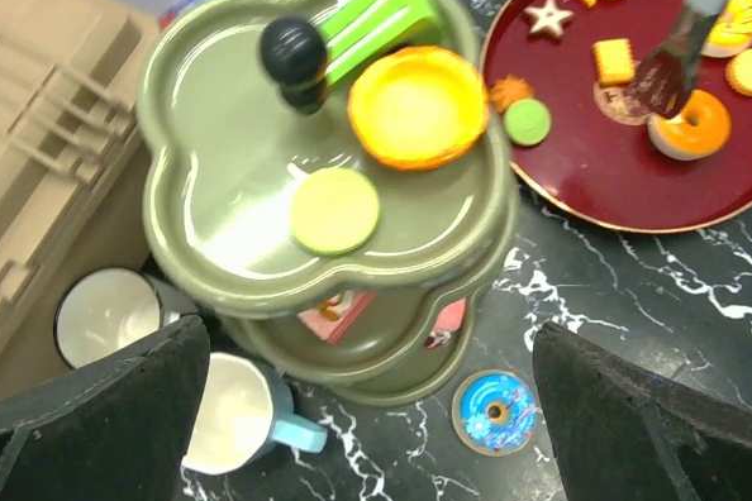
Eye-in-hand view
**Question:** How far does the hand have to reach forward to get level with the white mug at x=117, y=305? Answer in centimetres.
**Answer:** About 17.5 centimetres, forward only.

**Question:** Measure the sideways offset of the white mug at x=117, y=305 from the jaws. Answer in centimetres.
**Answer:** Something like 21.1 centimetres to the left.

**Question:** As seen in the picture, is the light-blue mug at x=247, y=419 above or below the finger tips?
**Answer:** In the picture, the light-blue mug at x=247, y=419 is below the finger tips.

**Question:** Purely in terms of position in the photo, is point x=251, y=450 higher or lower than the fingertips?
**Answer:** In the photo, point x=251, y=450 appears lower than the fingertips.

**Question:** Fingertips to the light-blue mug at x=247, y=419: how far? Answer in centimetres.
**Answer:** It measures 26.9 centimetres.

